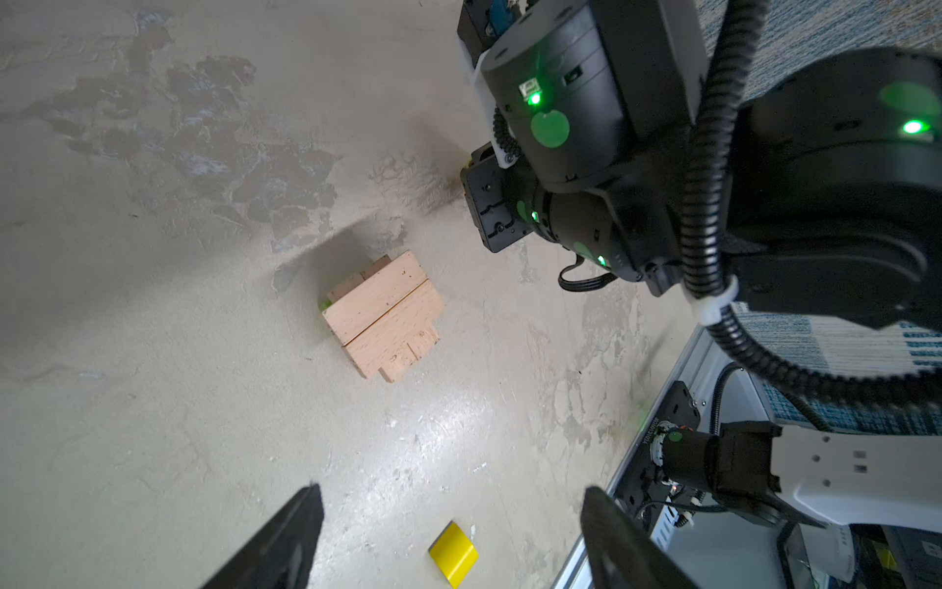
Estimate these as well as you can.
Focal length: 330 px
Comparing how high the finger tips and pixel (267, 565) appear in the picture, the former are higher.
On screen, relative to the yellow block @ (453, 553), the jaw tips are higher.
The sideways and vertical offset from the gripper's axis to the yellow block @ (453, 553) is 0.3 centimeters to the right and 21.8 centimeters down.
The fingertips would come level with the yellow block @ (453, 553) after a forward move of 8.8 centimeters.
